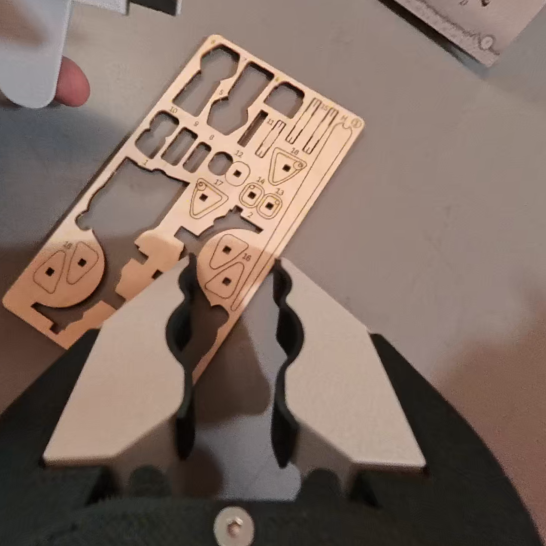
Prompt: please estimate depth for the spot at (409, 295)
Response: 0.162m or so.

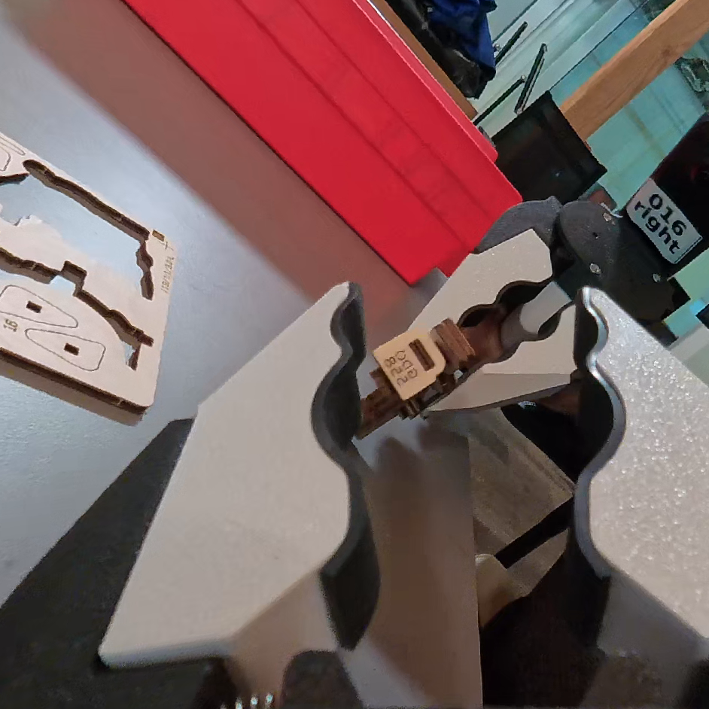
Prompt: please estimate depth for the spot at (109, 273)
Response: 0.210m or so.

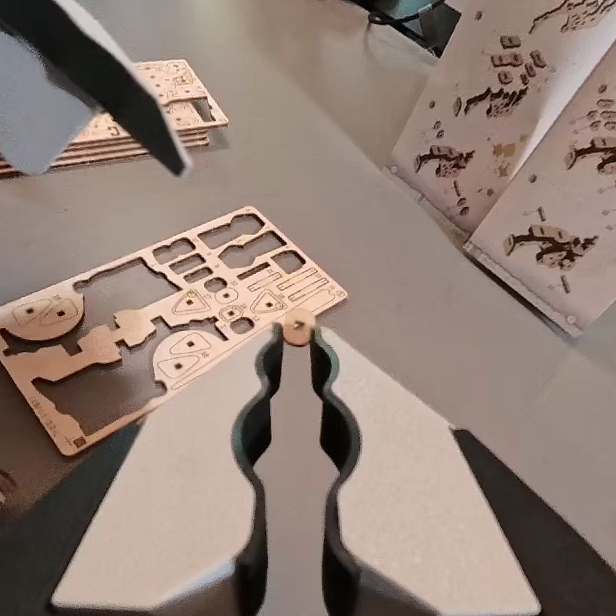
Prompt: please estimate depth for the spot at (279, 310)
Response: 0.271m or so.

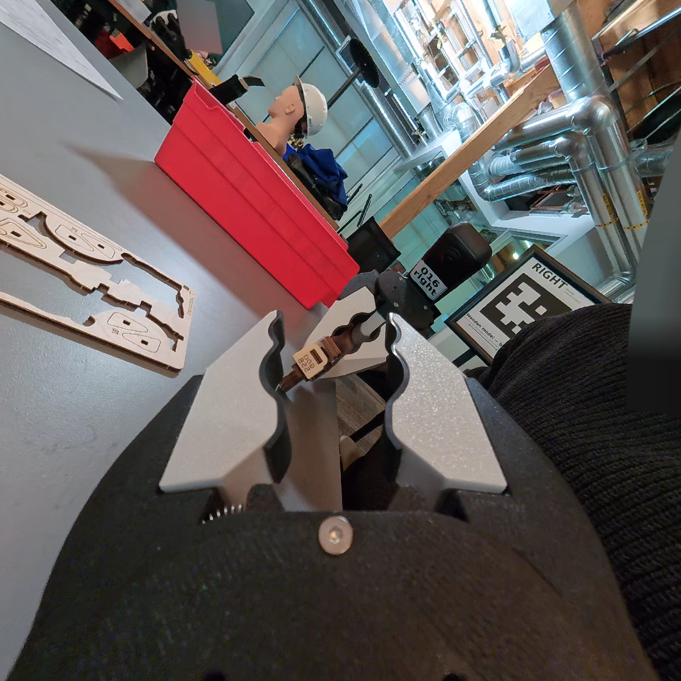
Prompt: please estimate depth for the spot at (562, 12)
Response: 1.802m or so.

